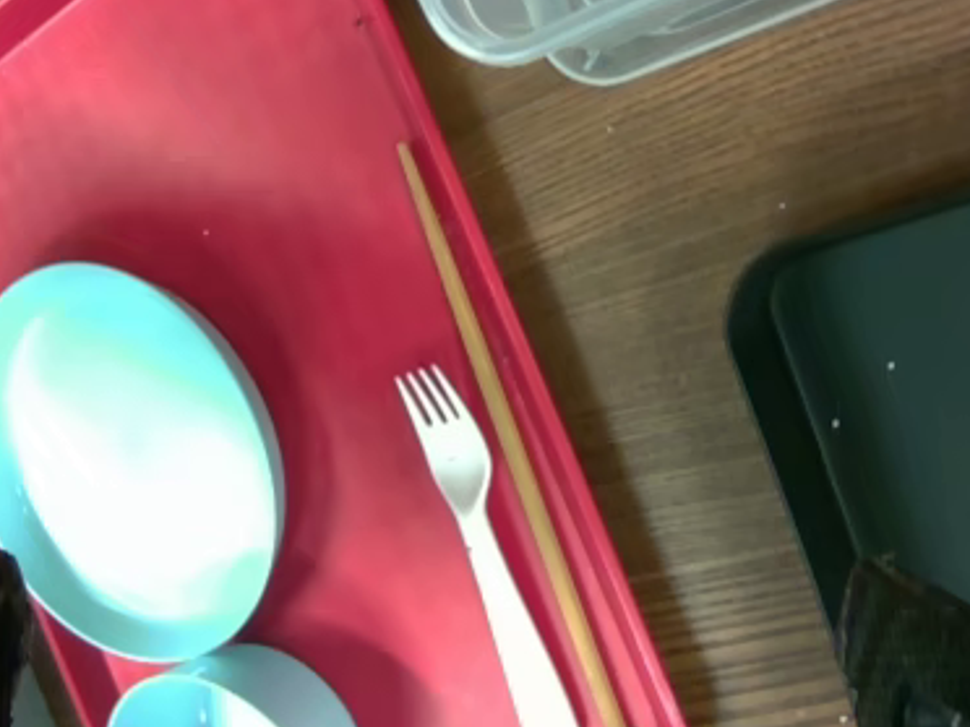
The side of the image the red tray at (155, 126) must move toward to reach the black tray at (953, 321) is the right.
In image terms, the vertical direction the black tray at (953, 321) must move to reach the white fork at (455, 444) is down.
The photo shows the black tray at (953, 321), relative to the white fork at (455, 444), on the right.
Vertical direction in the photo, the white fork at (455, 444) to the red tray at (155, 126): up.
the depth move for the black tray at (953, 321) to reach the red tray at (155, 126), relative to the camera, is farther
